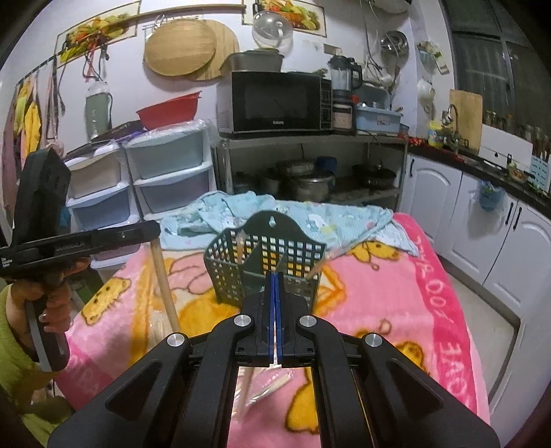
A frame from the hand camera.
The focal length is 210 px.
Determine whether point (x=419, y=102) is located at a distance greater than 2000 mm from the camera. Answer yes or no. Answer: No.
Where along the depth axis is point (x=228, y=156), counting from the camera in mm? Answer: About 746 mm.
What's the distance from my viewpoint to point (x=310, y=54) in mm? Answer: About 993 mm.
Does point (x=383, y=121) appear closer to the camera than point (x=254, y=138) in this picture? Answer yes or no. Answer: No.
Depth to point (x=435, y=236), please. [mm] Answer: About 1100 mm.
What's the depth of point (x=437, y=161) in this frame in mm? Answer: About 957 mm.
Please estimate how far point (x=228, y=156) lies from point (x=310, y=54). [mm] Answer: About 947 mm.
